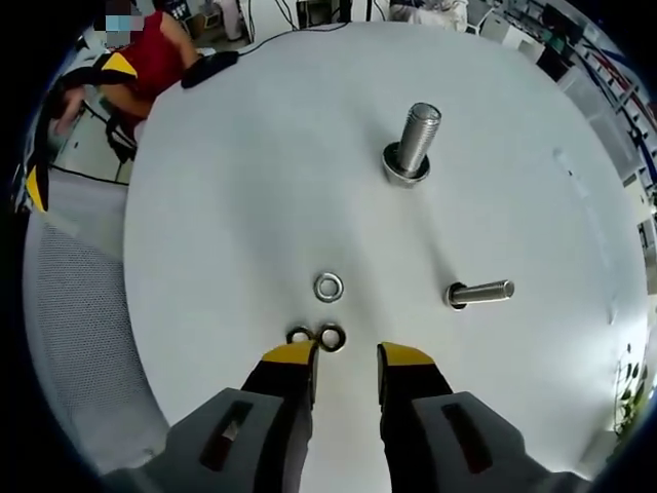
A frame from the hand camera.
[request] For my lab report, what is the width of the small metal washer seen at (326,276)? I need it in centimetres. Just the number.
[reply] 1.9
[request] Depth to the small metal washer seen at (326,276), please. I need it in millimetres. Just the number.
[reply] 144
